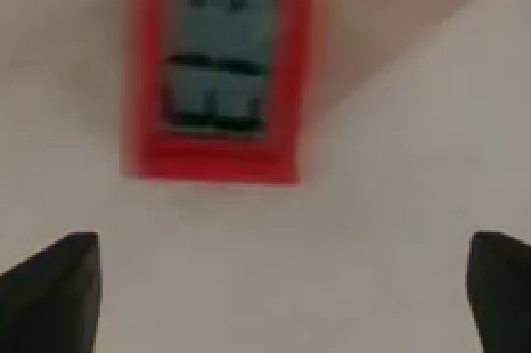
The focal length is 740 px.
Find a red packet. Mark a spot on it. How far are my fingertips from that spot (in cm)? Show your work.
Where the fingertips would meet: at (298, 266), depth ≈ 10.9 cm
Red packet: at (229, 7), depth ≈ 14.0 cm
Forward = object depth - fingertip depth = 14.0 - 10.9 = 3.1 cm
Right of the fingertips ≈ -1.0 cm
Down from the fingertips ≈ -4.4 cm
Total distance = √(forward² + right² + down²) = √(3.1² + (-1.0)² + (-4.4)²) = 5.5 cm
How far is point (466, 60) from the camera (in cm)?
15.9
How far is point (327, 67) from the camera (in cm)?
15.6
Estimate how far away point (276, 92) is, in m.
0.14
